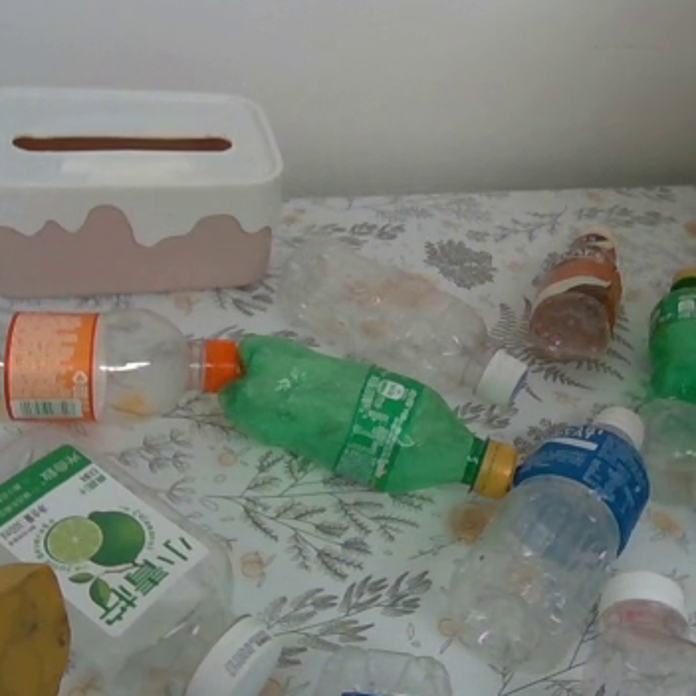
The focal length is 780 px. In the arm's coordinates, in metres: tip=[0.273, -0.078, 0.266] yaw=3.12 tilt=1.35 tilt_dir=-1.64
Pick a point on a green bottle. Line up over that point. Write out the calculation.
Green bottle: pixel (355, 417)
Going straight down, the gripper lands: below the picture
Offset right in the picture ≈ -0.001 m
Offset up in the picture ≈ 0.228 m
Picture right, in the arm's axes = (cos(yaw), sin(yaw)) = (cos(3.12), sin(3.12)) = (-1.000, 0.022)
Picture up, in the arm's axes = (-sin(yaw), cos(yaw)) = (-0.022, -1.000)
Move = offset right × picture right + offset up × picture up = -0.001 × (-1.000, 0.022) + 0.228 × (-0.022, -1.000) = (-0.004, -0.228) m
New position = tip + move = (0.273, -0.078) + (-0.004, -0.228) = (0.269, -0.306) m
Length of the move = √((-0.004)² + (-0.228)²) = 0.228 m
Lined up already (within 0.02 m)? 0.228 ≥ 0.02, so no
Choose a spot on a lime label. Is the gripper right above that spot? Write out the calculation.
Lime label: pixel (64, 514)
Going straight down, the gripper lands: below the picture
Offset right in the picture ≈ -0.123 m
Offset up in the picture ≈ 0.157 m
Picture right, in the arm's axes = (cos(yaw), sin(yaw)) = (cos(3.12), sin(3.12)) = (-1.000, 0.022)
Picture up, in the arm's axes = (-sin(yaw), cos(yaw)) = (-0.022, -1.000)
Move = offset right × picture right + offset up × picture up = -0.123 × (-1.000, 0.022) + 0.157 × (-0.022, -1.000) = (0.120, -0.160) m
New position = tip + move = (0.273, -0.078) + (0.120, -0.160) = (0.393, -0.238) m
Length of the move = √(0.120² + (-0.160)²) = 0.200 m
Lined up (within 0.02 m)? 0.200 ≥ 0.02, so no
